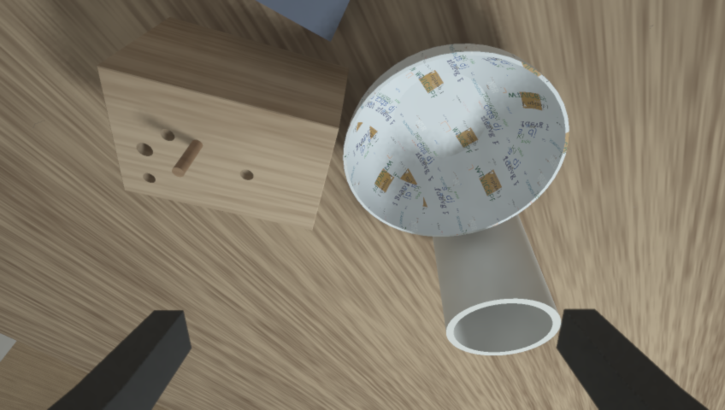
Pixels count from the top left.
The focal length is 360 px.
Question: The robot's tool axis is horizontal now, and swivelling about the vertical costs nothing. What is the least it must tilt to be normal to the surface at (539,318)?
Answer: about 0°

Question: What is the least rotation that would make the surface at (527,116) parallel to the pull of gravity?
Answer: about 36°

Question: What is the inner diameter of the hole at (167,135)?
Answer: about 7 mm

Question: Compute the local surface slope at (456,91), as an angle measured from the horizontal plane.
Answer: about 0°

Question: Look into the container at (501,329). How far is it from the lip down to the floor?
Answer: about 100 mm

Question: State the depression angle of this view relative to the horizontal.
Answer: about 48°

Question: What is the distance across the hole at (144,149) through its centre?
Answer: about 8 mm

